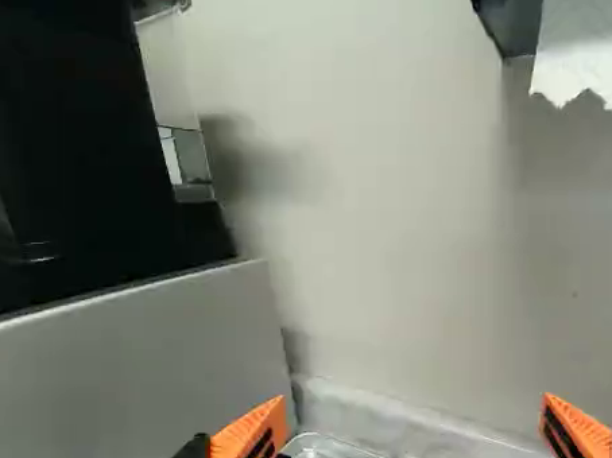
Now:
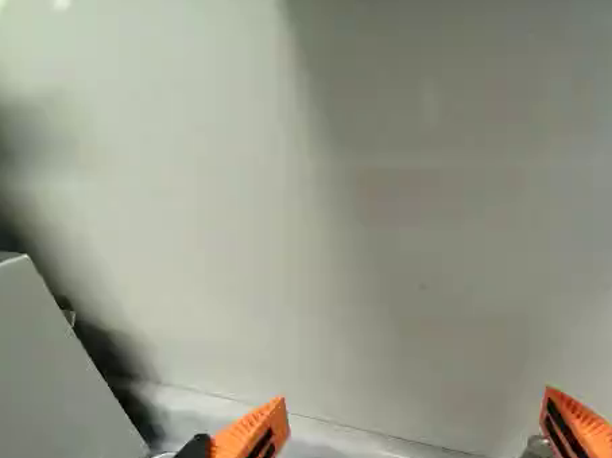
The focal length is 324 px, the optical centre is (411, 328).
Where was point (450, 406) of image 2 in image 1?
[580, 404]
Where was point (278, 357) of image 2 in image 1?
[426, 355]
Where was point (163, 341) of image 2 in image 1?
[327, 339]
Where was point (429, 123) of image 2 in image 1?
[598, 178]
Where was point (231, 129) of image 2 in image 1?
[439, 182]
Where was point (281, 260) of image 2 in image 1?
[452, 275]
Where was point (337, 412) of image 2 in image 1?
[468, 408]
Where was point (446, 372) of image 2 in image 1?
[581, 372]
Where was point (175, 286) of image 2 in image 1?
[355, 294]
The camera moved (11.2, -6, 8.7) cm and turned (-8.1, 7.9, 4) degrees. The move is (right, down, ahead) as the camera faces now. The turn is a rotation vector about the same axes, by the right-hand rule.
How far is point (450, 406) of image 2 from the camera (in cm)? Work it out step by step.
Match in image 1: (580, 404)
Lens distortion: small
Corrected for the turn = (580, 404) rotated by (8.1, -7.9, -4) degrees = (527, 344)
Shift in x = 527 − 450 = 77 px
Pixels from centre = 527 − 411 = 116 px
Depth = (focal length × move right − pixels from centre × move ahead) / shift = (324 × 11.2 − 116 × 8.7) / 77 = (3628.8 − 1009.2) / 77 = 2619.6 / 77 = 34.0 cm
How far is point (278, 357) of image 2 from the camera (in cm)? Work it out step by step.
Match in image 1: (426, 355)
Lens distortion: small
Corrected for the turn = (426, 355) rotated by (8.1, -7.9, -4) degrees = (381, 310)
Shift in x = 381 − 278 = 103 px
Pixels from centre = 381 − 411 = -30 px
Depth = (focal length × move right − pixels from centre × move ahead) / shift = (324 × 11.2 − (-30) × 8.7) / 103 = (3628.8 − (-261)) / 103 = 3889.8 / 103 = 37.8 cm
